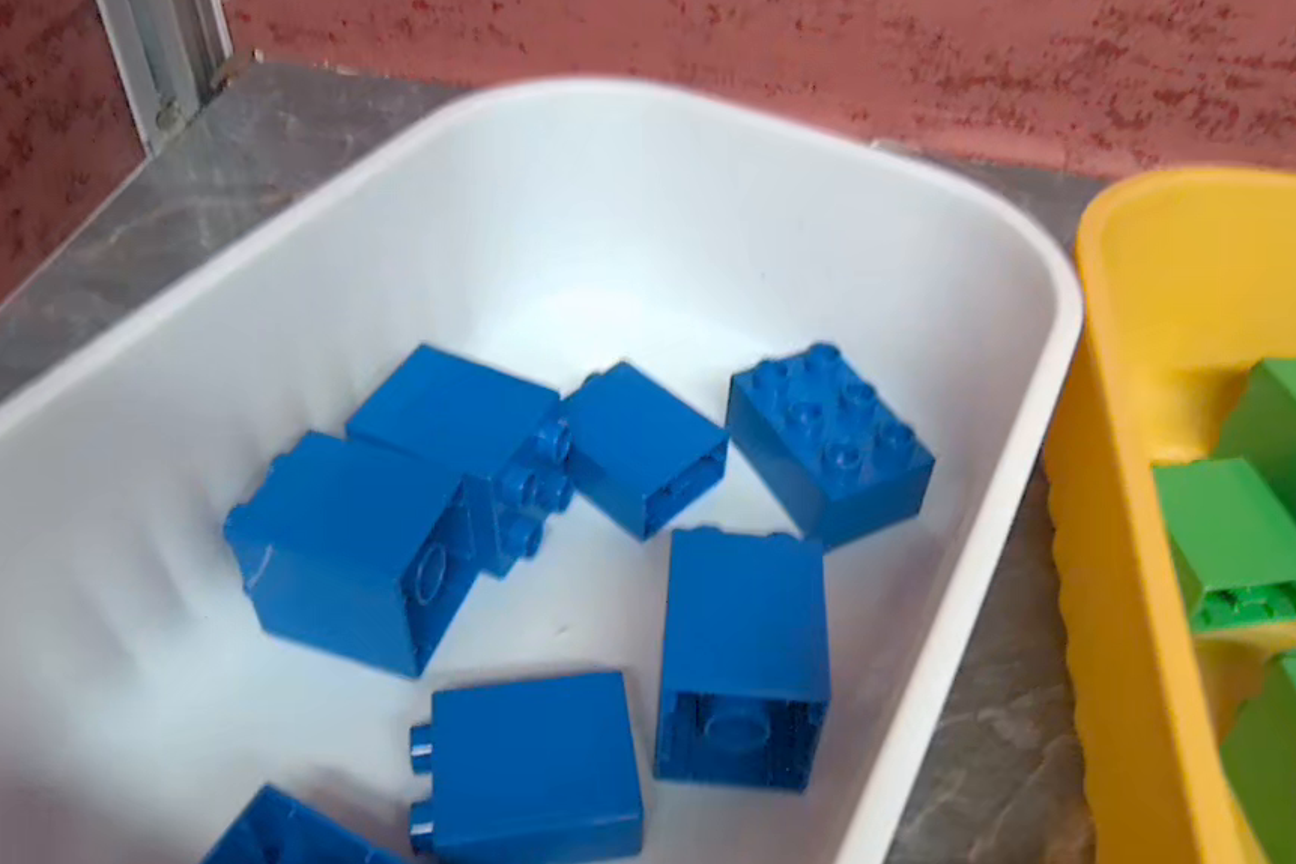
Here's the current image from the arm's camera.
Looking at the picture, would you say the white tub at (3, 709) is left or right of the blue lego brick at (744, 634)?
=> Left.
Is the blue lego brick at (744, 634) too broad to fit between fingers with a 1.4 centimeters opening? Write 1 for yes and 0 for no.
=> 1
